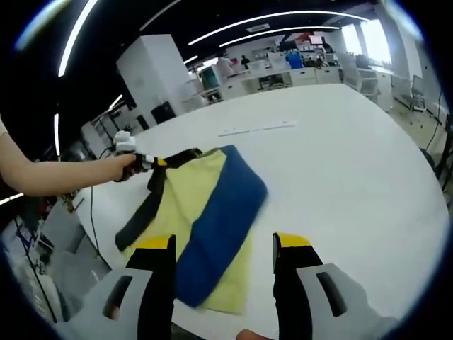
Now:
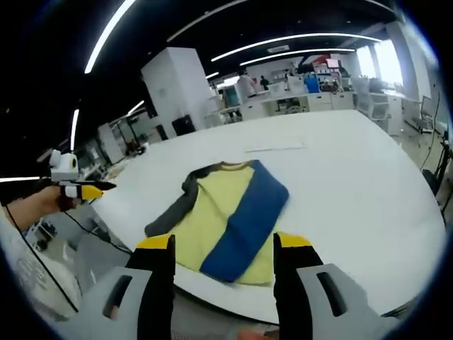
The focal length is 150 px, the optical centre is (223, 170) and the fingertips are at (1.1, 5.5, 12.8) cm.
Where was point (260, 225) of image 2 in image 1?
[230, 233]
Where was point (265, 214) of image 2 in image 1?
[238, 217]
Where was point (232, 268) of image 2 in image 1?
[196, 290]
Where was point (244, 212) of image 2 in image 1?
[212, 215]
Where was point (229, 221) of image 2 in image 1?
[194, 228]
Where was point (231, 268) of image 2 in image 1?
[195, 289]
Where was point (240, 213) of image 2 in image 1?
[207, 217]
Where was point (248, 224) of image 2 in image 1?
[217, 231]
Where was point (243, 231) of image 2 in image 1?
[211, 241]
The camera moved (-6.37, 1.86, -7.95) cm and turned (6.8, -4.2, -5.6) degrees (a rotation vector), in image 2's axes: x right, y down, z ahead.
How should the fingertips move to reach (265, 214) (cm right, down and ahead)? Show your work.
Same point in image 1: (238, 217)
Lens distortion: small
With the camera's turn undone = (238, 217) rotated by (-6.8, 4.2, 5.6) degrees = (244, 240)
Parallax in y = 240 - 214 = 26 px
Pixels from centre = 240 - 170 = 70 px
Depth = (focal length × move down - pixels from centre × move ahead) / parallax = (150 × 1.86 - 70 × (-7.95)) / 26 = (279 - (-556.5)) / 26 = 835.5 / 26 = 32.1 cm
Right of the camera ≈ 9.5 cm
Down from the camera ≈ 9.9 cm
From the fingertips = (right, down, depth) - fingertips = (9.5, 9.9, 32.1) - (1.1, 5.5, 12.8) = (8.4, 4.4, 19.3) cm
Between the fingers? no
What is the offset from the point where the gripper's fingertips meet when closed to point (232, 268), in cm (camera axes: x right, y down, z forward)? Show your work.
Same point in image 1: (196, 290)
Lens distortion: too large to triangulate
Estimated depth ≈ 23.3 cm
Right of the camera ≈ 1.6 cm
Down from the camera ≈ 18.0 cm
From the fingertips = (right, down, depth) - fingertips = (1.6, 18.0, 23.3) - (1.1, 5.5, 12.8) = (0.5, 12.5, 10.5) cm
Between the fingers? no
